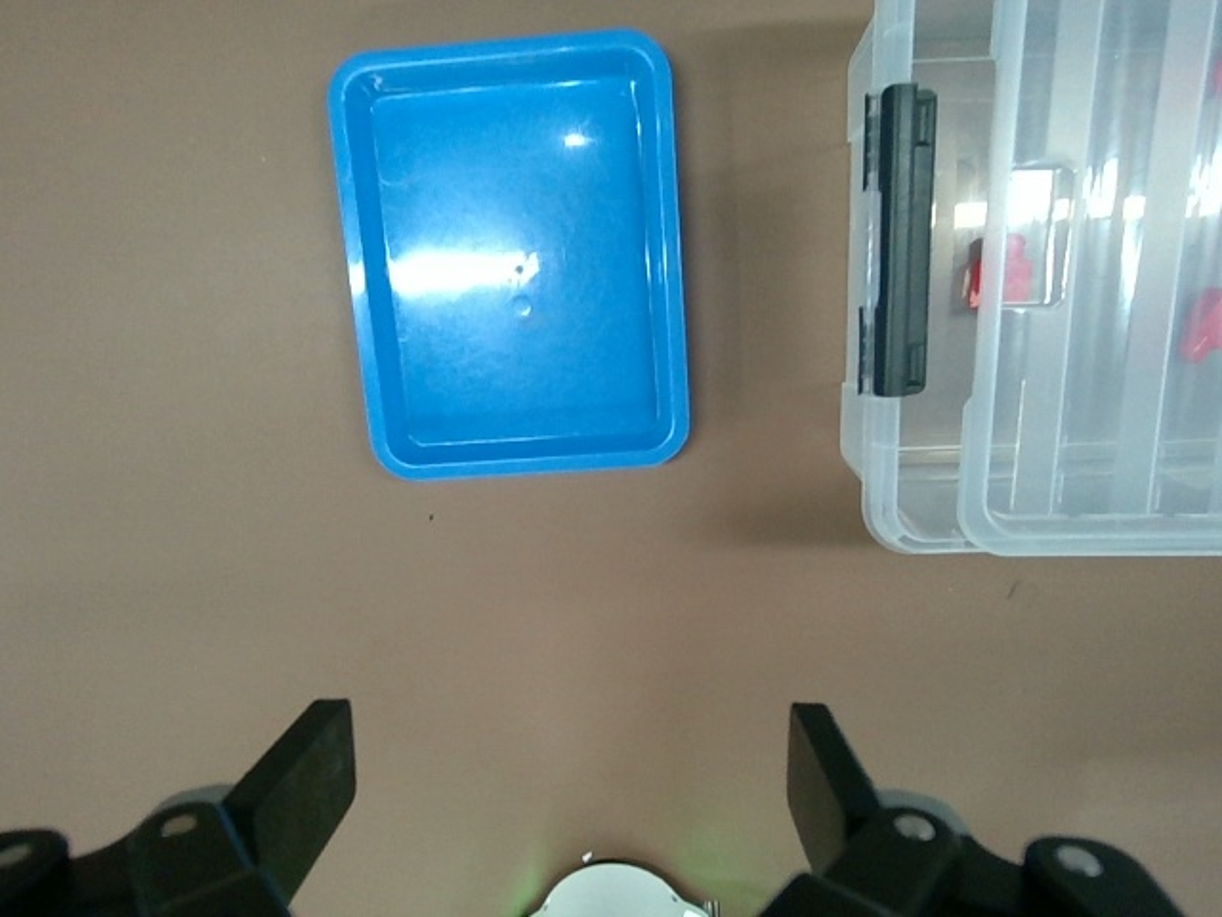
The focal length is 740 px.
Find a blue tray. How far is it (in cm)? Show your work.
Position in the image: (506, 167)
Endpoints: (496, 42), (529, 471)
Size in pixels = sqrt((529 - 496)^2 + (471 - 42)^2) = 430 px
Physical size ≈ 33.1 cm
Depth = focal length * physical size / size in pixels = 740 * 33.1 / 430 = 57.0 cm
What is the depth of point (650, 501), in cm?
64.7
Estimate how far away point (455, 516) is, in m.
0.65
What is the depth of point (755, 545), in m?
0.65
